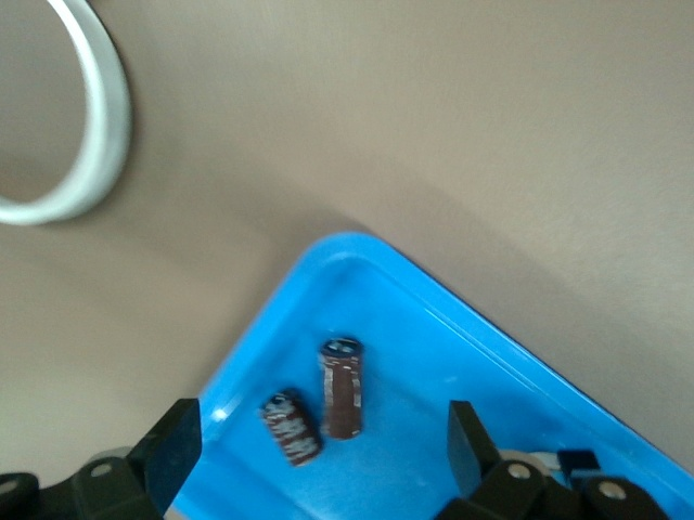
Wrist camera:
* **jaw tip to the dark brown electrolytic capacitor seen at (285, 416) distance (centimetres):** 13
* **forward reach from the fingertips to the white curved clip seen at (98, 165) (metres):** 0.11
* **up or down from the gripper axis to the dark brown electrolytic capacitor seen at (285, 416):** down
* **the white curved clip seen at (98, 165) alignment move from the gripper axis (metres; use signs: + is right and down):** -0.15, -0.12
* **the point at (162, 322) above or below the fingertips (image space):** above
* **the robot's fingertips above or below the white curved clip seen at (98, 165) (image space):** below
